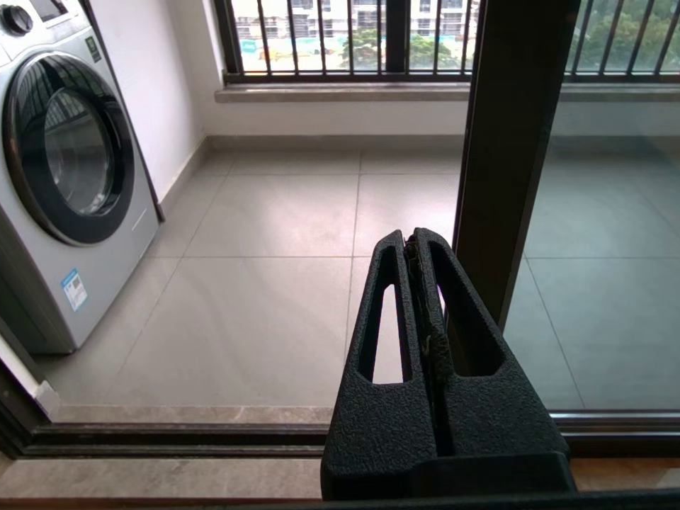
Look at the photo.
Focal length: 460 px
### please estimate depth for the spot at pixel (426, 129)
In metres, please. Number only.
2.15

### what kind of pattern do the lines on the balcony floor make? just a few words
a grid of large tiles

### Tell which is farther away: the spot at pixel (375, 85) or the spot at pixel (3, 266).
spot at pixel (375, 85)

### camera to the spot at pixel (117, 382) distance pls
In metres, please. Number only.
1.22

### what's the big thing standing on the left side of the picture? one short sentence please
it's a front-loading washing machine.

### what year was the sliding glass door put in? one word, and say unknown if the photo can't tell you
unknown

### The floor track at pixel (170, 433) is less than 0.5 meters from camera, true?
nope

